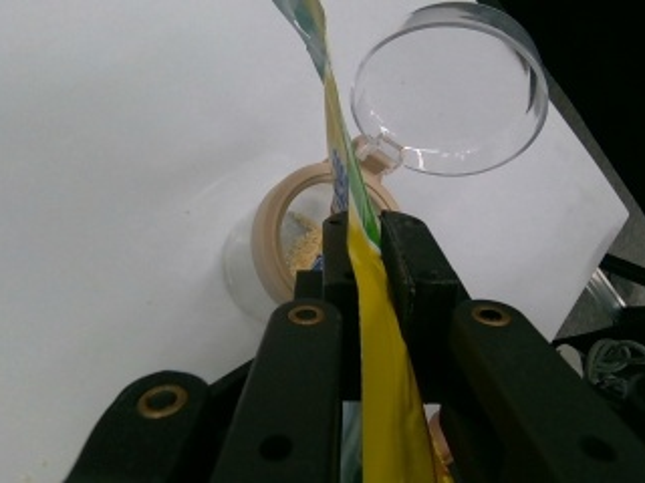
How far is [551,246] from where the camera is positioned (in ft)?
1.285

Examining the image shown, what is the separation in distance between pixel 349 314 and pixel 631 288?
1.597m

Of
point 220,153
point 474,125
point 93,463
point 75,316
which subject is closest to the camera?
point 93,463

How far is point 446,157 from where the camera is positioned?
20.9cm

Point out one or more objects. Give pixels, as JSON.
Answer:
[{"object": "clear jar", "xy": [303, 242]}]

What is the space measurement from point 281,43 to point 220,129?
8.6 cm

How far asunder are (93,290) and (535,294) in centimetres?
33.9

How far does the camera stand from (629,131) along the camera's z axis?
848mm

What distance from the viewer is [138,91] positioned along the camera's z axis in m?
0.276

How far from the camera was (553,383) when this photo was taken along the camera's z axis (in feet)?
0.192

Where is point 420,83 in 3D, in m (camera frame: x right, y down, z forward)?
(0.043, -0.070, 0.192)

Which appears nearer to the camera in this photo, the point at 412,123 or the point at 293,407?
the point at 293,407

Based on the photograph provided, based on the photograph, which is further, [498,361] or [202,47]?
[202,47]

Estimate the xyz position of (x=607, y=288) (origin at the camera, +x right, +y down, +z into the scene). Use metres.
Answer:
(0.870, 0.145, 1.317)

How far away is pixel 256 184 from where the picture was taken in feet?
0.974

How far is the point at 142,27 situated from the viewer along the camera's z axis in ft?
0.933

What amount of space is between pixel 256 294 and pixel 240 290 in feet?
0.035

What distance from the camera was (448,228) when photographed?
1.155ft
